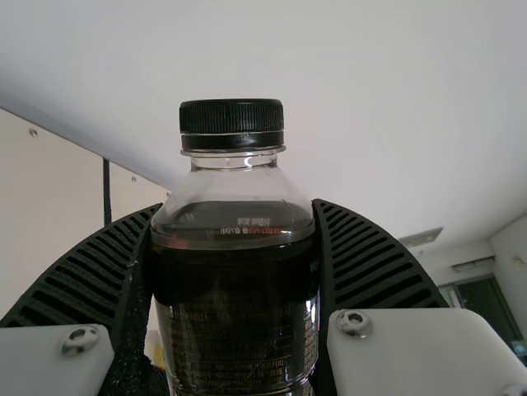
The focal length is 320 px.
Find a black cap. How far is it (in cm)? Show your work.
Location: (212, 124)
Endpoints: (231, 99), (231, 148)
Span in the image = 148 - 99 = 49 px
Physical span: about 1.5 cm
Depth = focal length * physical span / span in the image = 320 * 1.5 / 49 = 9.8 cm
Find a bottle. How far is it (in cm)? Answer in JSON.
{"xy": [233, 263], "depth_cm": 9.1}
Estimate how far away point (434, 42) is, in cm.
54.2
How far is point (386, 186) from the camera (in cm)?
102.2
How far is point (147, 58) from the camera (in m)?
0.537
